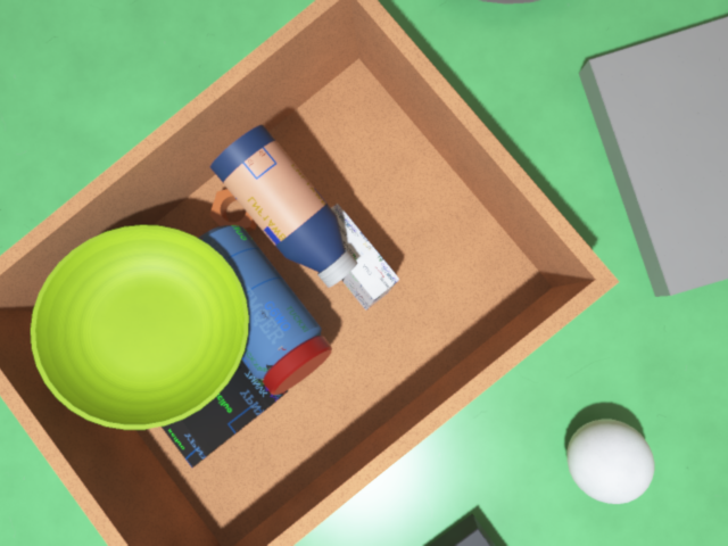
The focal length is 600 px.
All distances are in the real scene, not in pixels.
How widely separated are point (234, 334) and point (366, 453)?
137 millimetres

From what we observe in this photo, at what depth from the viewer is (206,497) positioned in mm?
544

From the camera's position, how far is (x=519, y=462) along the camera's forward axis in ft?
1.756

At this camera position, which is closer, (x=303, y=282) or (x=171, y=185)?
(x=171, y=185)

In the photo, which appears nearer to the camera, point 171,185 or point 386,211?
point 171,185

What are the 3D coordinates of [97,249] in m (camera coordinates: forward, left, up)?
(0.452, 0.201, 0.018)

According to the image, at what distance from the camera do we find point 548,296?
1.678 feet

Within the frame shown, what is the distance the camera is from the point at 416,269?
549 millimetres

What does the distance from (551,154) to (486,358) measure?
213mm

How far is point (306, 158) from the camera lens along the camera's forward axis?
0.562m

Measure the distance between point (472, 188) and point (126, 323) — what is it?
1.023 ft

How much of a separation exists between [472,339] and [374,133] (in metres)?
0.209

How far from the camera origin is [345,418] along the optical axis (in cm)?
54.3

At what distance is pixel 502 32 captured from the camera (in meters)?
0.564

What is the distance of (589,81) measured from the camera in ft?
1.766

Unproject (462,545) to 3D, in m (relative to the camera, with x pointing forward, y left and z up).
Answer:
(0.495, -0.081, -0.224)

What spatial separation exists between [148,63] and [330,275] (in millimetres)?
304

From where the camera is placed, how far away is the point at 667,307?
538mm

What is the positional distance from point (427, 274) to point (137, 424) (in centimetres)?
27.2

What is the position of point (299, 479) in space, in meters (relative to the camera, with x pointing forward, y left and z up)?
(0.541, 0.058, -0.186)
